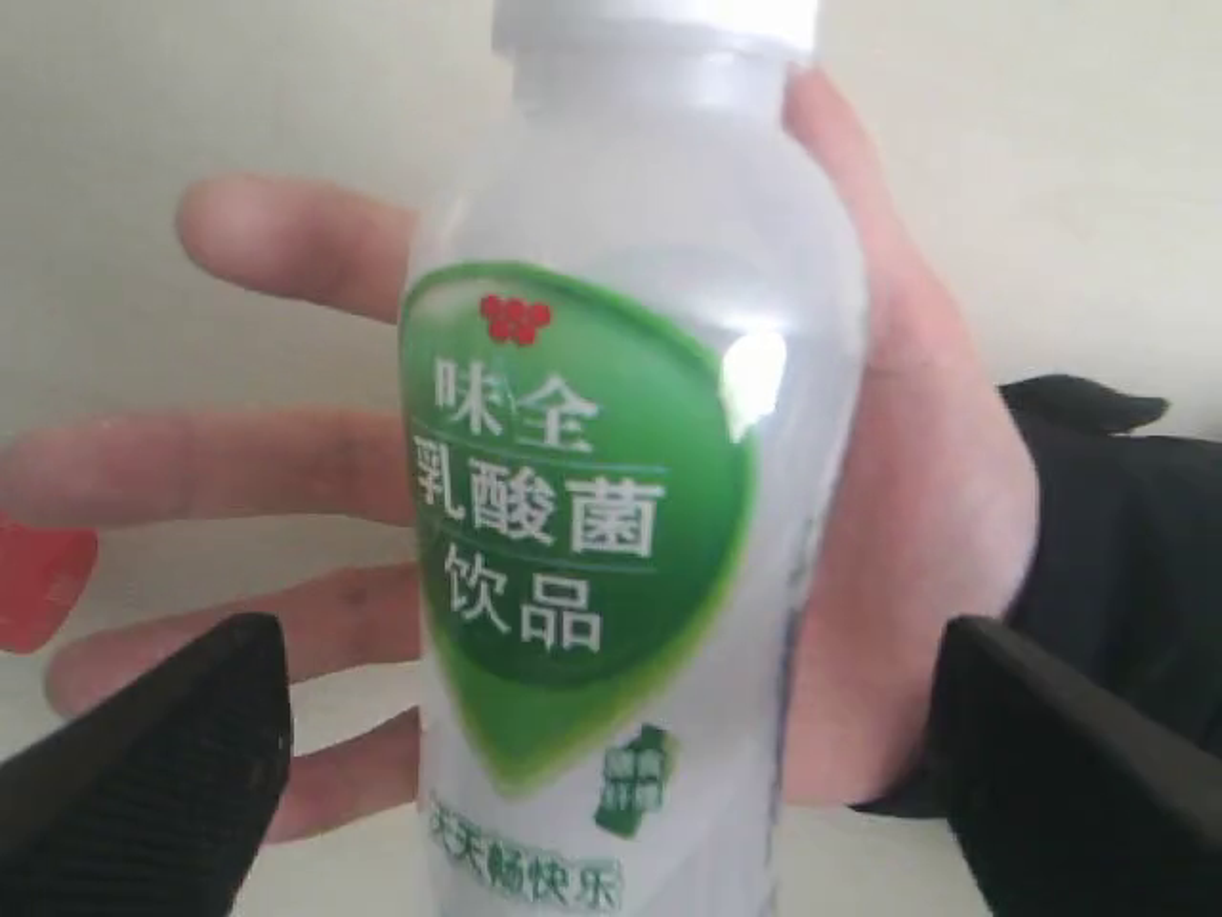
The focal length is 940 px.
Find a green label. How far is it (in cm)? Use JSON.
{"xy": [583, 472], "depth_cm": 10.1}
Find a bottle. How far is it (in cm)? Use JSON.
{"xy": [634, 323], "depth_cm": 9.6}
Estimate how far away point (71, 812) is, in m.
0.07
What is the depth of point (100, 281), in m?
0.22
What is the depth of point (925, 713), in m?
0.11
